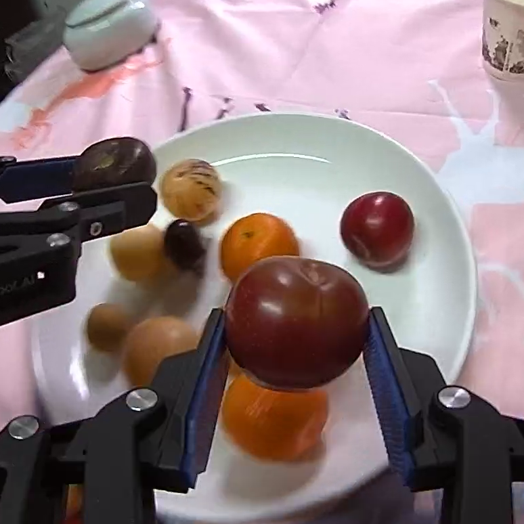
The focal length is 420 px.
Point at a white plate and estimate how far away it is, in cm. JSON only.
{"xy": [298, 168], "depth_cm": 28.1}
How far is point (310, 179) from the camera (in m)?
0.276
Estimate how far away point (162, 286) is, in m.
0.248
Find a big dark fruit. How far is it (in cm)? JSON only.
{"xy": [295, 315], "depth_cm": 10.2}
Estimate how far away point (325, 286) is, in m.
0.107
